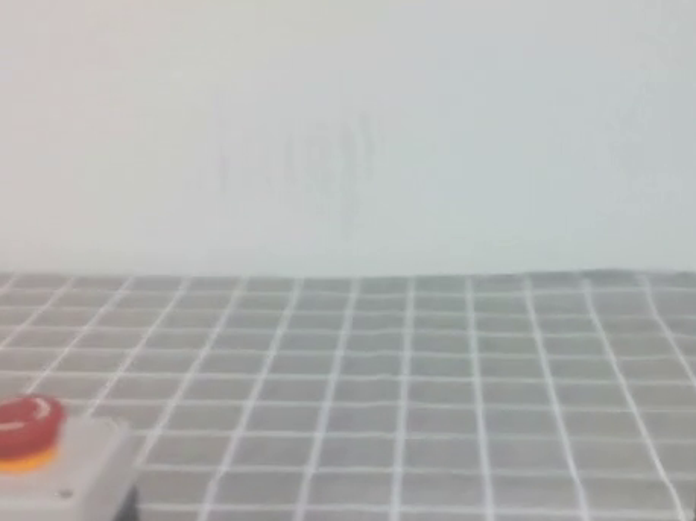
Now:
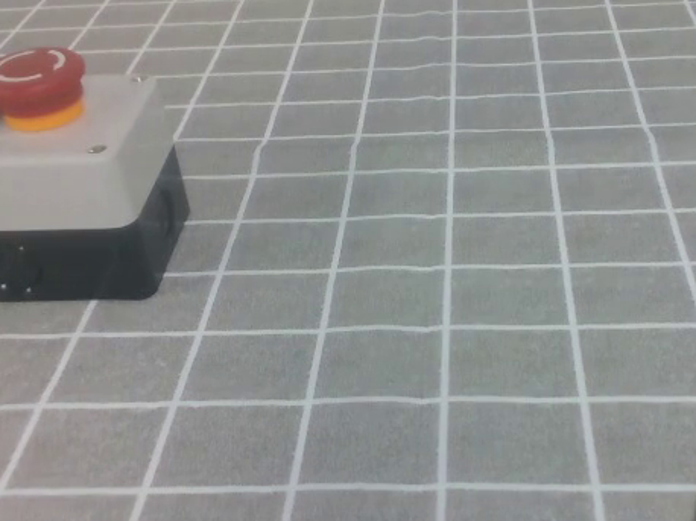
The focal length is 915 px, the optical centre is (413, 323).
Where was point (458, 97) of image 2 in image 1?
[406, 436]
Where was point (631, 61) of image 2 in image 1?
[562, 409]
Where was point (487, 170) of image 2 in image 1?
[428, 511]
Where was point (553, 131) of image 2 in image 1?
[492, 474]
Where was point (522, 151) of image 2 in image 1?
[462, 492]
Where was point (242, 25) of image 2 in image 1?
[213, 354]
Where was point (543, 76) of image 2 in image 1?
[483, 419]
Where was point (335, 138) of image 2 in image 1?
[288, 471]
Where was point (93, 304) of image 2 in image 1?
out of view
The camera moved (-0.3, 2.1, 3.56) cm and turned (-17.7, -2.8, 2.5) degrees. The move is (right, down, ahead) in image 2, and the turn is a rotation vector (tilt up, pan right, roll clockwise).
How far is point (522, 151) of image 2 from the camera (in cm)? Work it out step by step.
Match in image 1: (462, 492)
Lens distortion: small
Without the rotation = (462, 492) rotated by (17.7, 2.8, -2.5) degrees = (508, 204)
Disparity in y = 204 − 151 = 53 px
Pixels from centre = 204 − 323 = -119 px
Depth = (focal length × move down − pixels from centre × move ahead) ÷ disparity = (915 × 2.1 − (-119) × 3.56) ÷ 53 = (1921.5 − (-423.64)) ÷ 53 = 2345.14 ÷ 53 = 44.2 cm
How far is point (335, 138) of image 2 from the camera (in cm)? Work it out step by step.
Match in image 1: (288, 471)
Lens distortion: small
Without the rotation = (288, 471) rotated by (17.7, 2.8, -2.5) degrees = (334, 190)
Disparity in y = 190 − 138 = 52 px
Pixels from centre = 190 − 323 = -133 px
Depth = (focal length × move down − pixels from centre × move ahead) ÷ disparity = (915 × 2.1 − (-133) × 3.56) ÷ 52 = (1921.5 − (-473.48)) ÷ 52 = 2394.98 ÷ 52 = 46.1 cm
